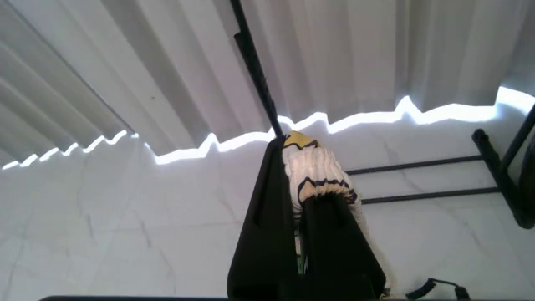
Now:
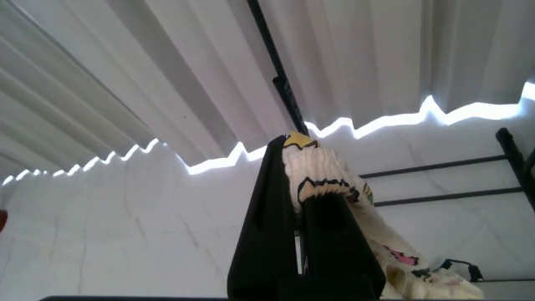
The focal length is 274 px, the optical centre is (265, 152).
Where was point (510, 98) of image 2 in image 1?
[485, 100]
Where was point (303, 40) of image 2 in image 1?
[279, 22]
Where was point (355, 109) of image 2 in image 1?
[331, 105]
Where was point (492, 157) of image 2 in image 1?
[468, 157]
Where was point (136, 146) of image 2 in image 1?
[102, 137]
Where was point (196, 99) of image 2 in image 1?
[164, 82]
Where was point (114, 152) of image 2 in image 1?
[76, 143]
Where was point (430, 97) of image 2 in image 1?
[406, 97]
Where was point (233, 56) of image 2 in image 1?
[204, 34]
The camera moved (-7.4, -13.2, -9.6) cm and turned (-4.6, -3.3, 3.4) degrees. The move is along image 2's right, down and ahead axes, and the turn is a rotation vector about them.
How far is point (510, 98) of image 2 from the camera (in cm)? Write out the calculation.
In image 1: (485, 100)
Lens distortion: small
Corrected for the turn = (485, 100) rotated by (4.6, 3.3, -3.4) degrees = (513, 59)
Parallax in y = 59 - 98 = -39 px
Pixels from centre = 59 - 152 = -93 px
Depth = (focal length * move down - pixels from centre * move ahead) / parallax = (274 * (-13.2) - (-93) * (-9.6)) / (-39) = (-3616.8 - 892.8) / (-39) = -4509.6 / (-39) = 115.6 cm
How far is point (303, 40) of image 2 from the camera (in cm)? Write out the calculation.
In image 1: (279, 22)
Lens distortion: small
Corrected for the turn = (279, 22) rotated by (4.6, 3.3, -3.4) degrees = (287, -8)
Parallax in y = -8 - 40 = -48 px
Pixels from centre = -8 - 152 = -160 px
Depth = (focal length * move down - pixels from centre * move ahead) / parallax = (274 * (-13.2) - (-160) * (-9.6)) / (-48) = (-3616.8 - 1536) / (-48) = -5152.8 / (-48) = 107.4 cm
